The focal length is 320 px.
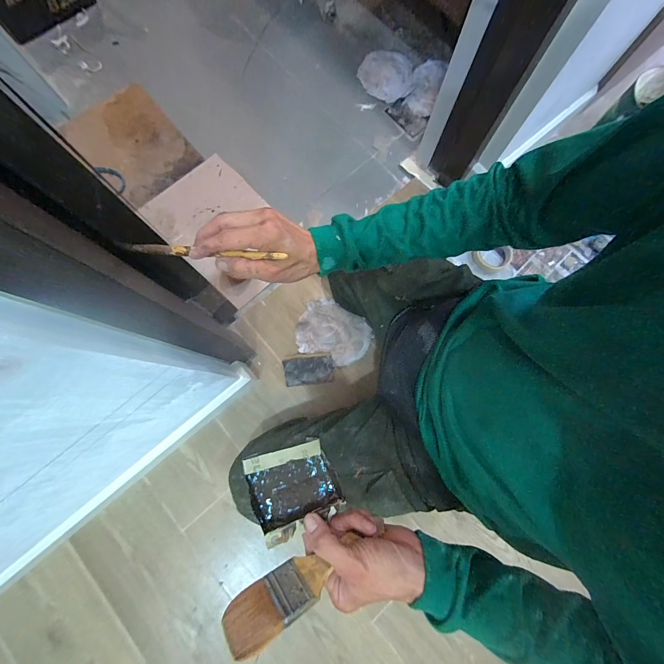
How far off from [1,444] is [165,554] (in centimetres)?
56.5

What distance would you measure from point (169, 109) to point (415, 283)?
904 millimetres

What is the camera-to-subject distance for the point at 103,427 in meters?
0.40

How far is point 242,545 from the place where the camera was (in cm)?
71.1

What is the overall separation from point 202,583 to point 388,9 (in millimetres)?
1672

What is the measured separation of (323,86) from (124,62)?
600mm

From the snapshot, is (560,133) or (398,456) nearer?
(398,456)

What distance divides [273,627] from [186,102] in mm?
1202

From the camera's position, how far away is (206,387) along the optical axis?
565 mm

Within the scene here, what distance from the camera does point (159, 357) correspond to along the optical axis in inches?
15.09

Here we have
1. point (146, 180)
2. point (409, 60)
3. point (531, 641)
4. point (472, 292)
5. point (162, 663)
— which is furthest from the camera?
point (409, 60)

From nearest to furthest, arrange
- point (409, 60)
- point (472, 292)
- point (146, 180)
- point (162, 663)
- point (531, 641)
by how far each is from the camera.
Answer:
point (531, 641) → point (472, 292) → point (162, 663) → point (146, 180) → point (409, 60)

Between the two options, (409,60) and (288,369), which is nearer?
(288,369)

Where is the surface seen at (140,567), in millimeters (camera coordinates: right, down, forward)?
(-416, 512, 688)

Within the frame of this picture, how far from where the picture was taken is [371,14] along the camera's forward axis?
99.6 centimetres

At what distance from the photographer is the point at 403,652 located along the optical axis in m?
0.68

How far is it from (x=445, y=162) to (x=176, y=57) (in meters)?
0.87

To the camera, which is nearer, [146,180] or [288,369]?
[288,369]

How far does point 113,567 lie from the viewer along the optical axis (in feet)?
2.27

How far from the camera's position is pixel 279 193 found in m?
0.88

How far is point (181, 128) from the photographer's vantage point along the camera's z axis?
2.972 ft

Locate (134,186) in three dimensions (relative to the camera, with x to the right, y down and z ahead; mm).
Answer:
(-535, -396, 861)

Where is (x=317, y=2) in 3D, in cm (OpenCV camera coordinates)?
(-4.6, -102.5, 98.6)
